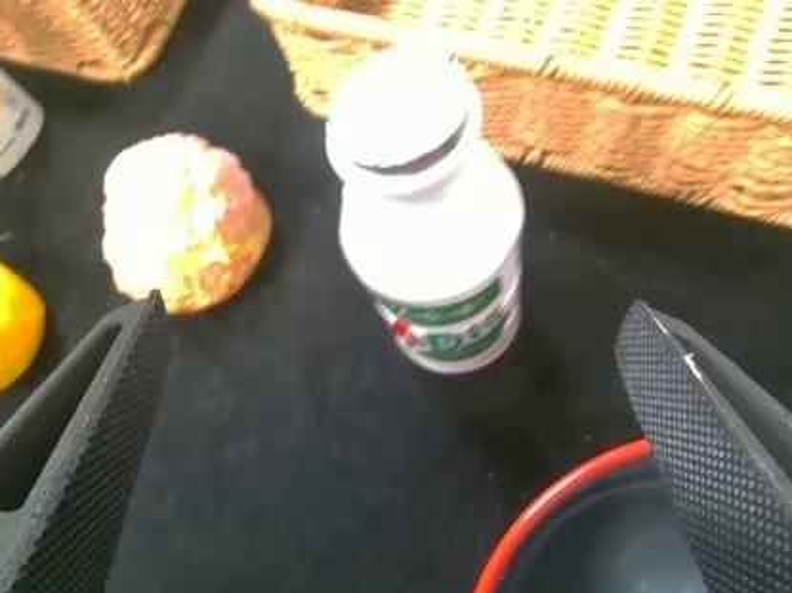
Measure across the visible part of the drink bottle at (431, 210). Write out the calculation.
Physical size ~ 4.9 cm
Edges: (343, 250), (513, 173)
Apparent size = sqrt((513 - 343)**2 + (250 - 173)**2) = 187 px
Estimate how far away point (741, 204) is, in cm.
23.7
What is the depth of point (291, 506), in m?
0.26
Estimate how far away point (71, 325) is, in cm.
31.0
